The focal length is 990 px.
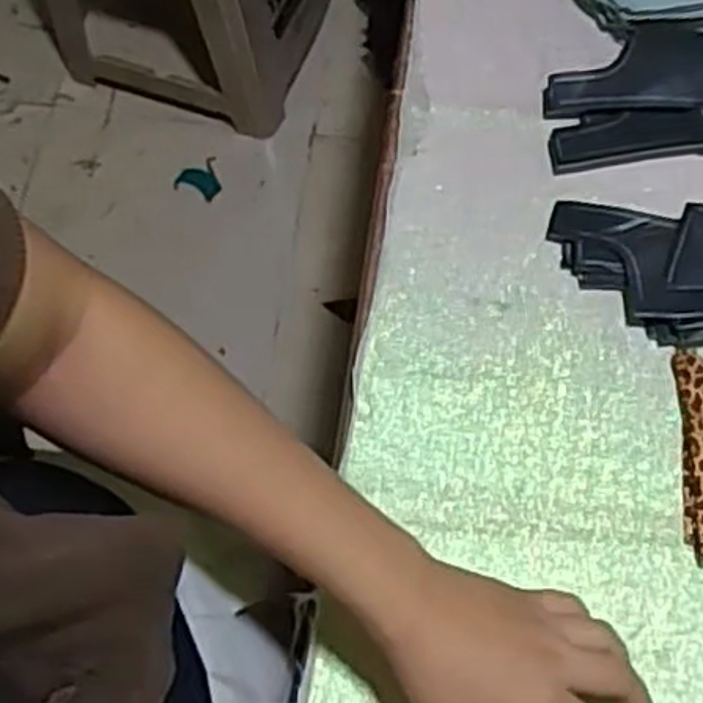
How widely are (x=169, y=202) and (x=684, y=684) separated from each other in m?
1.08

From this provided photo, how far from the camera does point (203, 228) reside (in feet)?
4.62

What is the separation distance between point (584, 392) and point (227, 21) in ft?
2.74

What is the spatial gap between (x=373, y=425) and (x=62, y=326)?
8.87 inches

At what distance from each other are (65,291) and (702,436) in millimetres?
349

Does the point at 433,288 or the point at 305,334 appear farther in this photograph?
the point at 305,334

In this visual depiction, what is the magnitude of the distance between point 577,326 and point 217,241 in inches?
35.17

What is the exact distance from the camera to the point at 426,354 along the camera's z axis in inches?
22.84

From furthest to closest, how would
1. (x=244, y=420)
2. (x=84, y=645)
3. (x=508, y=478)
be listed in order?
(x=508, y=478)
(x=244, y=420)
(x=84, y=645)

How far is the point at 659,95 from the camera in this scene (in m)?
0.60

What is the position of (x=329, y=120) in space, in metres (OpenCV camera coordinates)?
(-0.032, -0.345, 1.455)

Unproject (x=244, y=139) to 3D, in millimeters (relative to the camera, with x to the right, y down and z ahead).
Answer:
(-155, -313, 1451)

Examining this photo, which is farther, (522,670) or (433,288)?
(433,288)

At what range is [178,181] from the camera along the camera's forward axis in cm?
142.9

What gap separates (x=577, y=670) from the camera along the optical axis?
0.46 m

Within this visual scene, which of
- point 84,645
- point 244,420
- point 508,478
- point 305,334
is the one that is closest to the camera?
point 84,645

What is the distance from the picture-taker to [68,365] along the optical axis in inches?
15.75

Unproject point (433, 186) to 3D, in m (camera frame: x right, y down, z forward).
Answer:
(0.052, -0.106, 0.620)

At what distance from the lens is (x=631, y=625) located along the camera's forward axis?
1.712 ft

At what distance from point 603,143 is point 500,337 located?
146 mm

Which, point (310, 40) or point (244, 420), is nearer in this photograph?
point (244, 420)

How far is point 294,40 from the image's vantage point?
140.0 centimetres

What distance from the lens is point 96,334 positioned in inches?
15.72
